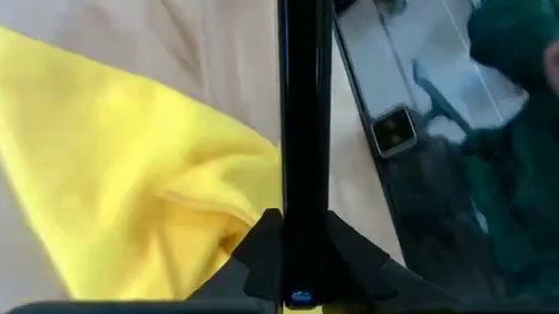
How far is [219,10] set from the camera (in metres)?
0.35

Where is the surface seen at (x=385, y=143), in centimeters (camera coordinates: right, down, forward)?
(11.5, -1.5, 39.8)

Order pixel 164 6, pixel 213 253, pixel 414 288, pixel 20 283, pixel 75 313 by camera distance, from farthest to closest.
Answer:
pixel 164 6, pixel 213 253, pixel 20 283, pixel 414 288, pixel 75 313

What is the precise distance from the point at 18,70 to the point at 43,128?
3.8cm

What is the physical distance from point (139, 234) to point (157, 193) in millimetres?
26

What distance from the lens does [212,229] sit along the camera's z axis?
0.22 metres

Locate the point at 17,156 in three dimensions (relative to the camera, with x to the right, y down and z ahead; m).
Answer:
(-0.138, 0.000, 0.183)

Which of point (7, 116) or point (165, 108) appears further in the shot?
point (165, 108)

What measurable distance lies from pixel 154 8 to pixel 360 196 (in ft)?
0.83

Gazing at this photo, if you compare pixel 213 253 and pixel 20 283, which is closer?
pixel 20 283

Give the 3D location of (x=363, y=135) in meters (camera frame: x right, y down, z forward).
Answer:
(0.095, -0.024, 0.414)

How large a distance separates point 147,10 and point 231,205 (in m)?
0.18

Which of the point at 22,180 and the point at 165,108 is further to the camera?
the point at 165,108

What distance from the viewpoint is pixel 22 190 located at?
178 millimetres

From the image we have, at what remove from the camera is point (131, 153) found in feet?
0.70

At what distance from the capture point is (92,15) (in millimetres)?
253

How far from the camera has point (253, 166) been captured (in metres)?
0.24

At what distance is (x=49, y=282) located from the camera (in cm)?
17.0

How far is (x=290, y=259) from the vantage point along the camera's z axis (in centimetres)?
8.8

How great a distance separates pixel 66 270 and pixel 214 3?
271 mm

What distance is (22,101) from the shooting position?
196 millimetres

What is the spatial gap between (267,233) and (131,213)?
0.454 ft

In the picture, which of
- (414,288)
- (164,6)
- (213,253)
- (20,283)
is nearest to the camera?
(414,288)
